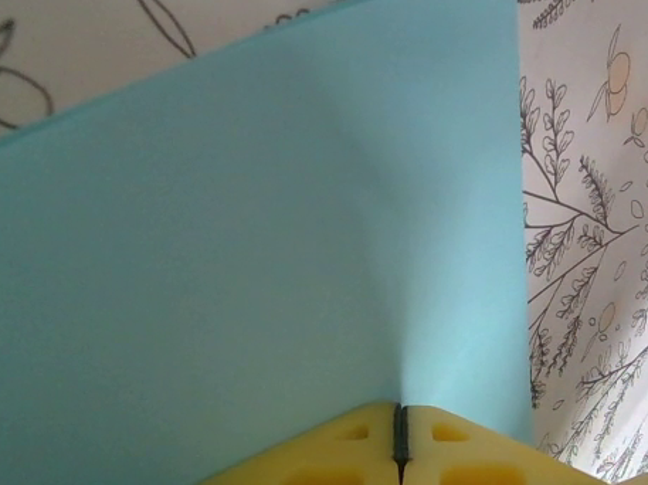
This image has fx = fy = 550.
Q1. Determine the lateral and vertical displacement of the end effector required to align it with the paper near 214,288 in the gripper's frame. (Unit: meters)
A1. Left 0.021 m; up 0.039 m

